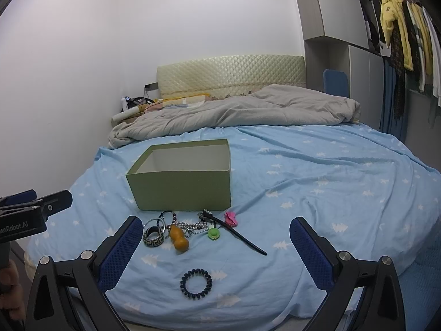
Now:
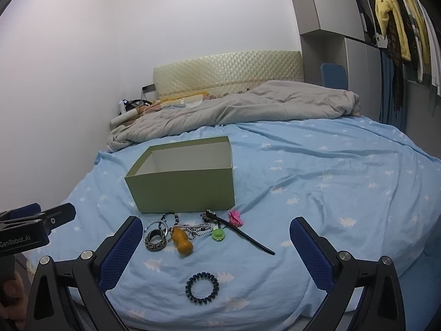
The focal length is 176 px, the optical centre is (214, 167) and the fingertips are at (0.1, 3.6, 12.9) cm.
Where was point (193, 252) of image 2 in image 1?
[189, 249]
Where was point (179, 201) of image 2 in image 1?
[177, 200]
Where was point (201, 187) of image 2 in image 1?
[199, 188]
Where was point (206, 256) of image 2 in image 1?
[201, 254]
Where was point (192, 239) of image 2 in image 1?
[189, 237]
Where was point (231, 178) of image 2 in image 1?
[228, 180]
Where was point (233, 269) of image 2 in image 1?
[226, 267]
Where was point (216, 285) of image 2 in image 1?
[210, 281]
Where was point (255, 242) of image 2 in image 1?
[249, 242]
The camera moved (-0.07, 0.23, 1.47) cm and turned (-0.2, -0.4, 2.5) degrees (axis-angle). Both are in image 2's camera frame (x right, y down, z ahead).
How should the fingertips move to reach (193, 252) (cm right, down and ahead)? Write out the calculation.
In image 1: (189, 249)
Lens distortion: small
Without the rotation = (189, 249) rotated by (0.2, 0.4, -2.5) degrees = (194, 249)
Parallax in y = 249 − 252 = -3 px, too small to triangulate
Estimated depth ≈ 29.0 cm
Right of the camera ≈ -3.7 cm
Down from the camera ≈ 15.4 cm
Offset = (right, down, depth) − fingertips = (-3.7, 15.4, 29.0) − (0.1, 3.6, 12.9) = (-3.8, 11.8, 16.1) cm
Is that point where the fingertips would close? no
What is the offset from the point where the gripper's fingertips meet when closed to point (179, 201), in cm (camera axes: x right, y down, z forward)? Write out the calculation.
In image 1: (177, 200)
Lens distortion: small
Without the rotation = (177, 200) rotated by (0.2, 0.4, -2.5) degrees = (180, 201)
Parallax in x = 180 − 179 = 1 px, too small to triangulate
Estimated depth ≈ 38.4 cm
Right of the camera ≈ -7.8 cm
Down from the camera ≈ 7.7 cm
Offset = (right, down, depth) − fingertips = (-7.8, 7.7, 38.4) − (0.1, 3.6, 12.9) = (-7.9, 4.1, 25.5) cm
Is that point where the fingertips would close? no
